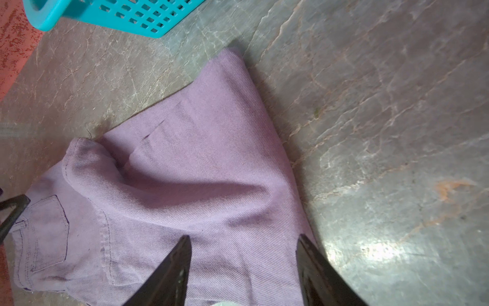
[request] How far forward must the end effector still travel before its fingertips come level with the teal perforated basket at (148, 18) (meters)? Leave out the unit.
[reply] 0.159
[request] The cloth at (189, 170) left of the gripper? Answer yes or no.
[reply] Yes
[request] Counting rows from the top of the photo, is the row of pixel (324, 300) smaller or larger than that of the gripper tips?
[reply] Larger
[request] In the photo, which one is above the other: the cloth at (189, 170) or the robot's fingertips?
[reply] The cloth at (189, 170)
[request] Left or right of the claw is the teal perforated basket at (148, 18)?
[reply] left
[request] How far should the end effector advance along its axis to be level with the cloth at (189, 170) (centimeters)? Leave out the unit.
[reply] 9.7
